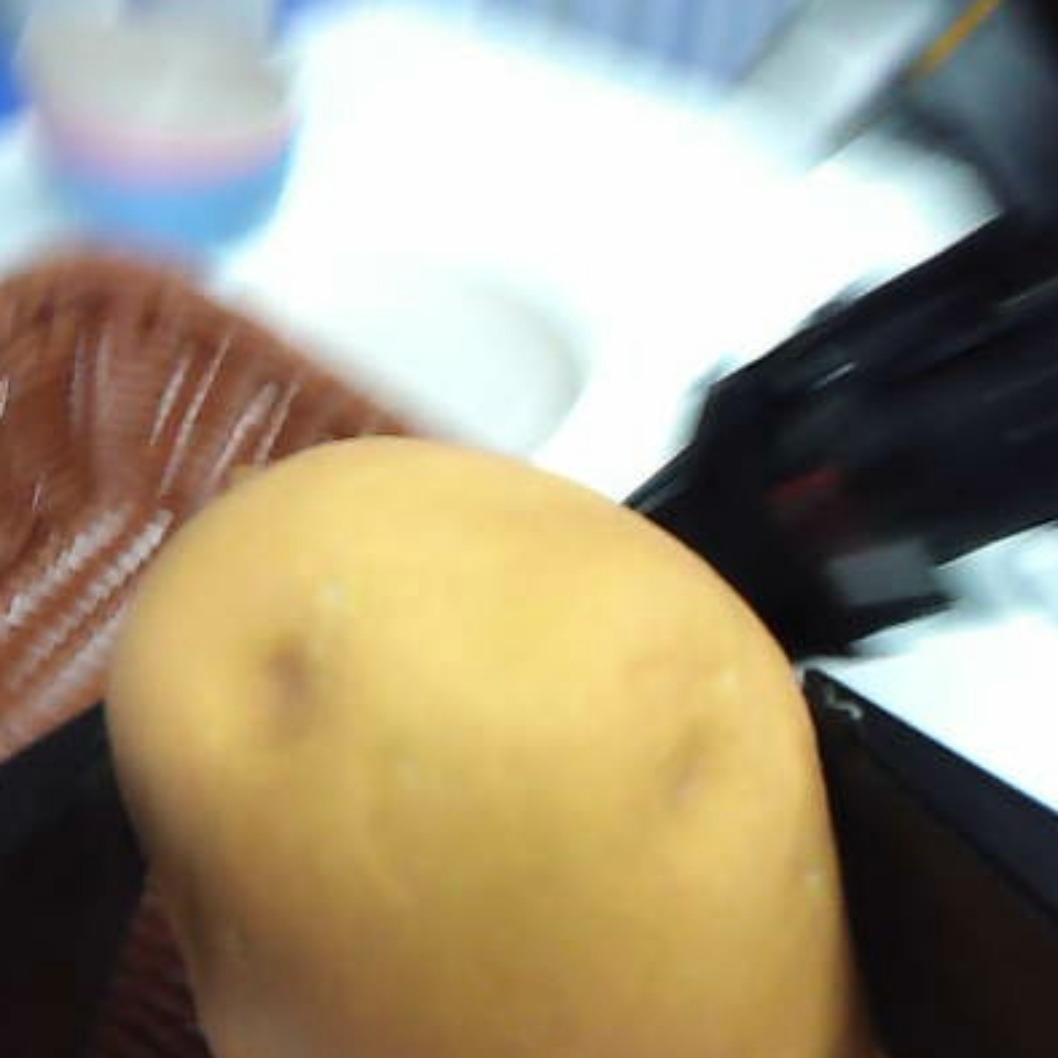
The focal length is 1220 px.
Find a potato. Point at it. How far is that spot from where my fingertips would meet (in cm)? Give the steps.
Where the fingertips would meet: at (481, 715), depth ≈ 13.3 cm
Potato: at (471, 769), depth ≈ 8.4 cm
Forward = object depth - fingertip depth = 8.4 - 13.3 = -4.9 cm
Right of the fingertips ≈ -0.1 cm
Down from the fingertips ≈ -0.6 cm
Straight-line distance = √(forward² + right² + down²) = √((-4.9)² + (-0.1)² + (-0.6)²) = 4.9 cm
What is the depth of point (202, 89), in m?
0.66
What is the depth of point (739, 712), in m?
0.10
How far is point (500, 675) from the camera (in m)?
0.09
